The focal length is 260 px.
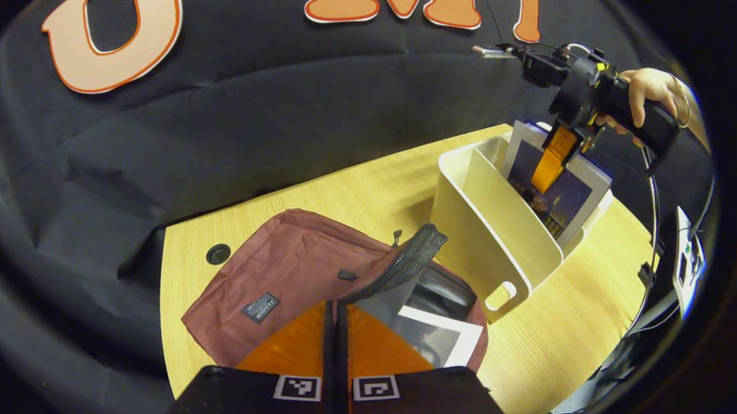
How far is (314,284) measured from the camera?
342mm

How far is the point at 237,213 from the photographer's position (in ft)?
1.691

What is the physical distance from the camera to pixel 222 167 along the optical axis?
420 mm

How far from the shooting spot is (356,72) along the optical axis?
0.392 m

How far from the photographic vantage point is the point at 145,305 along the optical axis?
1.162 feet

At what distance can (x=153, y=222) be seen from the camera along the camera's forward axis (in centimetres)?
41.8

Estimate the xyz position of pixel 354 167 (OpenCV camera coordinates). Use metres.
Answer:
(-0.033, -0.109, 0.630)

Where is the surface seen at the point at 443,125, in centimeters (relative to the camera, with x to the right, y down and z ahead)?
(20.1, -23.6, 62.0)

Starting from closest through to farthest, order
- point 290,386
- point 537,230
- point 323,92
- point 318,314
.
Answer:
point 290,386 < point 318,314 < point 537,230 < point 323,92

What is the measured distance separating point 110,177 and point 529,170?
707 millimetres

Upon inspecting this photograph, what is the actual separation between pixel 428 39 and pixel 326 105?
9.98 inches

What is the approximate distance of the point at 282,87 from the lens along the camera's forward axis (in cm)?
35.7

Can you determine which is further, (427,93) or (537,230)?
(427,93)

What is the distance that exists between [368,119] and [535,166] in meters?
0.333

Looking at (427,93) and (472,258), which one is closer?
(472,258)

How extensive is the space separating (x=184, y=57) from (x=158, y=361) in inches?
28.88

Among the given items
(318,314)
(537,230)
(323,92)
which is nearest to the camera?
(318,314)

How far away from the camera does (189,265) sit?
41.9cm

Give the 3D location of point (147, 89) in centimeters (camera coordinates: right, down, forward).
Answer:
(-31.1, -19.9, 23.3)

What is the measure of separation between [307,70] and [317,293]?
38.8 cm

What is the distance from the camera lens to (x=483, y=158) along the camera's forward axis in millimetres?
383

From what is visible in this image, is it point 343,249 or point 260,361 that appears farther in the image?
point 343,249

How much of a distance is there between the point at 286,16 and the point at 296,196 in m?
0.417
